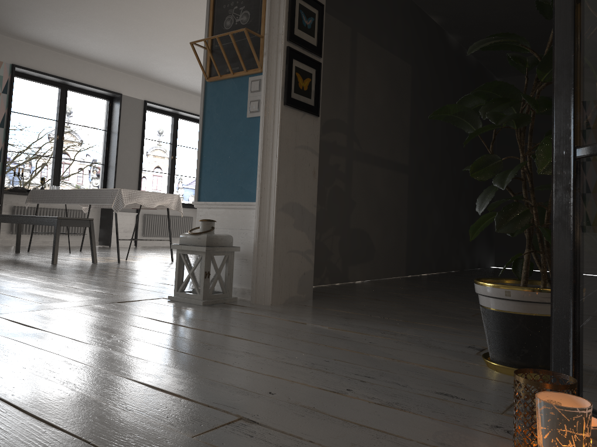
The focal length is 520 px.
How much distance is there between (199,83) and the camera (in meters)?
9.24

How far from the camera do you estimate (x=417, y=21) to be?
5626 mm

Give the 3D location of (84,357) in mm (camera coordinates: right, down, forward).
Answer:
(-693, 432, 1712)

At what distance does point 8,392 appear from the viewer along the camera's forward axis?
4.37ft

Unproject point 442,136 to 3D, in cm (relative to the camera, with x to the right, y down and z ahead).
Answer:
(175, -107, 627)

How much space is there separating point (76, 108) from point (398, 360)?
1730 inches

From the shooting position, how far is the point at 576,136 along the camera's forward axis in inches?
48.6

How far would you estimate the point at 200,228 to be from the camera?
3.06m

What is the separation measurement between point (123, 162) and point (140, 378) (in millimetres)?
7970

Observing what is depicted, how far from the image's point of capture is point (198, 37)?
692 centimetres

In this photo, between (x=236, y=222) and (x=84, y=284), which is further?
(x=84, y=284)

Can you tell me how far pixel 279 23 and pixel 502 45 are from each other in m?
1.54

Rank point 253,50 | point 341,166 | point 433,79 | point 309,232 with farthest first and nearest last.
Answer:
1. point 433,79
2. point 341,166
3. point 309,232
4. point 253,50

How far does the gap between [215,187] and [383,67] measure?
2504 millimetres

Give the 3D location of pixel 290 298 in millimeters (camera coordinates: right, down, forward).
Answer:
(-49, 447, 3156)

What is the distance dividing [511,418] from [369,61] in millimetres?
3990

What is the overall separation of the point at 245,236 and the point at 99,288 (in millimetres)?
1044

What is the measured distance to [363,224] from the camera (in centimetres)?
476

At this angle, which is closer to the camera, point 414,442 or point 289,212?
point 414,442

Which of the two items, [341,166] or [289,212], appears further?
[341,166]

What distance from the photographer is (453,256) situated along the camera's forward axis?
6647 millimetres

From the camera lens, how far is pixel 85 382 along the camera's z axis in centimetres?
145

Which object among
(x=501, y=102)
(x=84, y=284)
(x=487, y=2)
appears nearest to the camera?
(x=501, y=102)
